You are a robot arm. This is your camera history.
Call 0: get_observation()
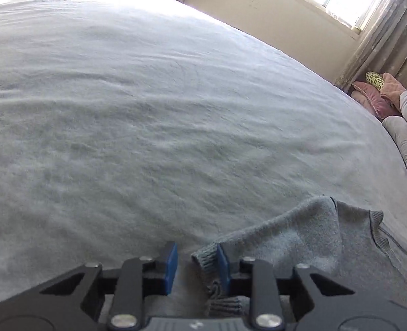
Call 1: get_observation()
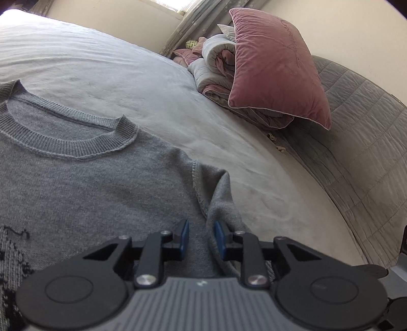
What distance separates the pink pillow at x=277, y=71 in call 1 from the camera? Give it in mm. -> Close to 528 millimeters.
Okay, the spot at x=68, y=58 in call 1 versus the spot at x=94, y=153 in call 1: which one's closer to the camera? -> It looks like the spot at x=94, y=153 in call 1 is nearer.
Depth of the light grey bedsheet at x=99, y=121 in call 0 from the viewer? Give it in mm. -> I'd estimate 213 millimeters.
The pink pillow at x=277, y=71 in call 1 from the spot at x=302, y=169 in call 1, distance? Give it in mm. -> About 382 millimeters, straight-line.
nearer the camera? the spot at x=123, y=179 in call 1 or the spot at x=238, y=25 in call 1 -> the spot at x=123, y=179 in call 1
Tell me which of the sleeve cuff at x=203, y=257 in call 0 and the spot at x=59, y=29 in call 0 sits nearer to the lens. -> It's the sleeve cuff at x=203, y=257 in call 0.
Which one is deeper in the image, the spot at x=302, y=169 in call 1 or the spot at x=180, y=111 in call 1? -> The spot at x=302, y=169 in call 1 is more distant.
